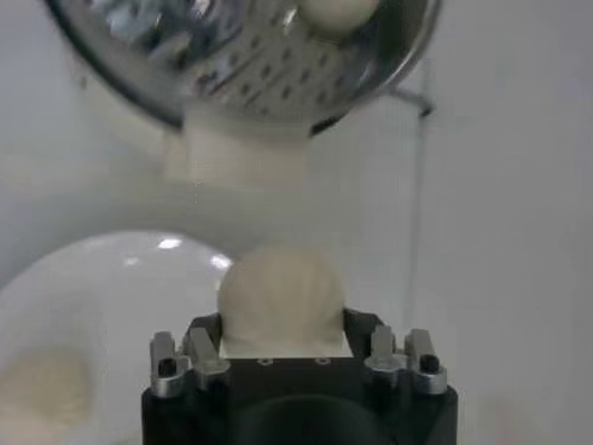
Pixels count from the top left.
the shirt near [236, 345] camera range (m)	Shirt not found
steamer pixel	[240, 61]
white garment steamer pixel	White garment steamer not visible
